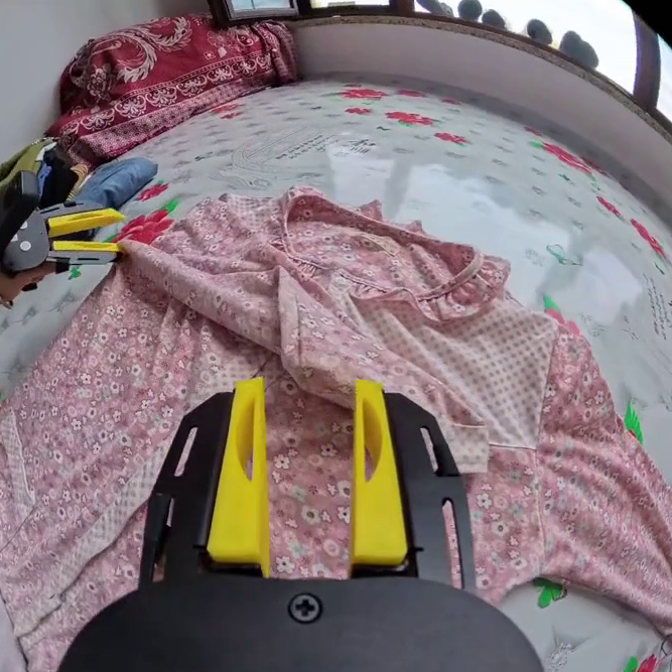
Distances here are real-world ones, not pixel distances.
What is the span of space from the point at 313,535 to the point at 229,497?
12.3 cm

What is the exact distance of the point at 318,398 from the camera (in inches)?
7.79

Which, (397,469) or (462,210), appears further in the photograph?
(462,210)

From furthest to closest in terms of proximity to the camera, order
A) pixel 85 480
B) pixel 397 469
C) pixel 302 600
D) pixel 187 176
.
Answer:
pixel 187 176
pixel 85 480
pixel 397 469
pixel 302 600

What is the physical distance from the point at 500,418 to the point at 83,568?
0.357 meters

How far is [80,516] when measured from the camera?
135 millimetres

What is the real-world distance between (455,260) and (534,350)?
118mm

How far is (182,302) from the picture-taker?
0.837 feet

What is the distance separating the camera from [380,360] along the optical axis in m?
0.201

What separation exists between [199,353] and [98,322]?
6.23 inches

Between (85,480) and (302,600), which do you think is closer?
(302,600)

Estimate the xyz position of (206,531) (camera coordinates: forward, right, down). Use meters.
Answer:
(0.052, -0.031, 0.046)

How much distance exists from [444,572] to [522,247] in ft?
1.315

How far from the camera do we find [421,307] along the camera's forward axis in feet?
0.795

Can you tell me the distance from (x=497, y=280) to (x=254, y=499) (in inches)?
10.45

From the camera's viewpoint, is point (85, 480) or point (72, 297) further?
point (72, 297)

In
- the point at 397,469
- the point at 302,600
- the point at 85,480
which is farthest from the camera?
the point at 85,480

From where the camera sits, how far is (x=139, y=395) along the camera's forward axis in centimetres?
20.4

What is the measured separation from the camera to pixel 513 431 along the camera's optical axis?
0.620 ft

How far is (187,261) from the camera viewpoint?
287 mm

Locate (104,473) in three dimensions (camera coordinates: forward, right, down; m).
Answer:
(0.162, -0.190, 0.105)

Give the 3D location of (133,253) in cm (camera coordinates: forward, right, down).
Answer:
(27.1, -22.8, -10.7)

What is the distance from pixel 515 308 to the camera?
9.39 inches
